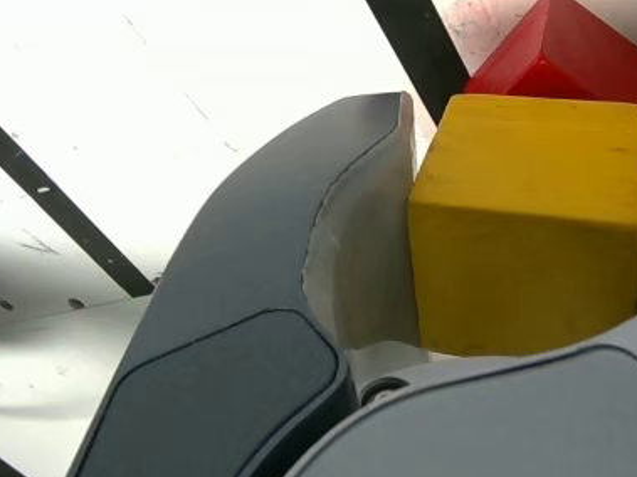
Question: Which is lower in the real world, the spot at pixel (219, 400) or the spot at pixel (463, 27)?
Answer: The spot at pixel (463, 27) is lower.

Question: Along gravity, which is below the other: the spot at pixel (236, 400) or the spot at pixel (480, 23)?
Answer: It's the spot at pixel (480, 23).

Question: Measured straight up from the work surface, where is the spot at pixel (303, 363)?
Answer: Its height is 5.2 inches.

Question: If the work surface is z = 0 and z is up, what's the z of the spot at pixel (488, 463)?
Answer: Its height is 5.6 inches.

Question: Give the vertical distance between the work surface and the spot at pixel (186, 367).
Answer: It's 5.3 inches up.

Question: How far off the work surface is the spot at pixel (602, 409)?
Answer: It's 5.3 inches up.

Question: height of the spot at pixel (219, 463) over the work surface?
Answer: It's 5.7 inches up.

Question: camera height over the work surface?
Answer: The camera is at 6.6 inches.

